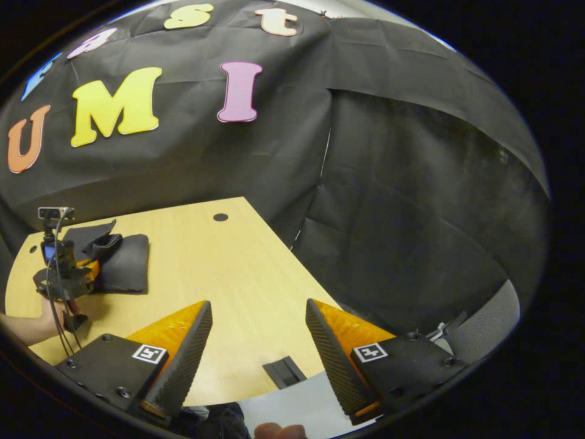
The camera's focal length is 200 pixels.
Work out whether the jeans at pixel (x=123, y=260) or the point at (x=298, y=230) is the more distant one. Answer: point at (x=298, y=230)
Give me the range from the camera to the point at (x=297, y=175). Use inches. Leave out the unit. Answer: 35.3
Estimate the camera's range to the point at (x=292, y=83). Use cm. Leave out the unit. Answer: 63.6
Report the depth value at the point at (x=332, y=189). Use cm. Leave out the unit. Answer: 93.1
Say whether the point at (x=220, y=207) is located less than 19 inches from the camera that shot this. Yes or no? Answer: No
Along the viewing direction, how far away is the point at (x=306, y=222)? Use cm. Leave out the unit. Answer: 109.4
